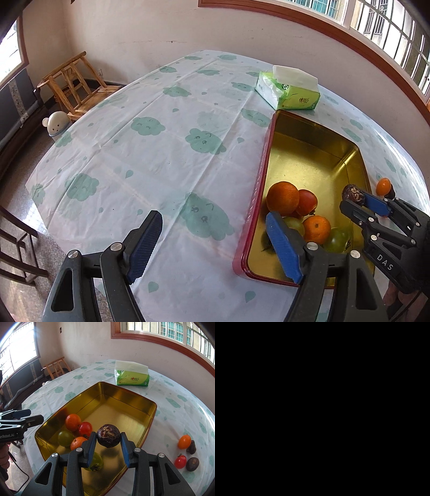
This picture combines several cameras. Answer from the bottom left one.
From this photo, how wide is the dark brown wrinkled fruit at x=108, y=437?
[1] 58 millimetres [2] 33 millimetres

2

